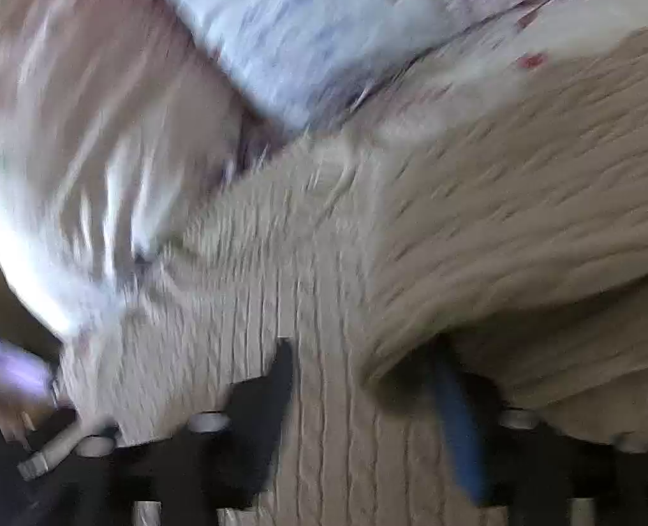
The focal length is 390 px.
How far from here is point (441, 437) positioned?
111mm

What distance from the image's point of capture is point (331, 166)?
22.6cm

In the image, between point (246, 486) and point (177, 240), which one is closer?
point (246, 486)

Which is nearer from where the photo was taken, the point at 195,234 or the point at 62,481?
the point at 62,481

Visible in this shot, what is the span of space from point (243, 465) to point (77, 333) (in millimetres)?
575

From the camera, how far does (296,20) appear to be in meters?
0.22

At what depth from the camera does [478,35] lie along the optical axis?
7.90 inches

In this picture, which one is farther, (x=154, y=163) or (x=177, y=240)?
(x=177, y=240)

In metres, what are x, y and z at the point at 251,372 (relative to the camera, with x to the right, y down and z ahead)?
(-0.038, 0.056, 0.194)

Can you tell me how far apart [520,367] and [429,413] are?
34mm

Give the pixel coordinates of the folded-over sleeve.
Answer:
[588,216]

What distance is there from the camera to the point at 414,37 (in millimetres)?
221

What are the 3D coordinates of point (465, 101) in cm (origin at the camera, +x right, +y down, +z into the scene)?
(7.0, -8.1, 17.7)

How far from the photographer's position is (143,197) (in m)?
0.31

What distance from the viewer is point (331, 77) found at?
0.25 meters

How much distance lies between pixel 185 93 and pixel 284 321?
203 mm

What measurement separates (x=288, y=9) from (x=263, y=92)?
0.07m

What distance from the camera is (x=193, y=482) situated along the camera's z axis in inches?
2.42
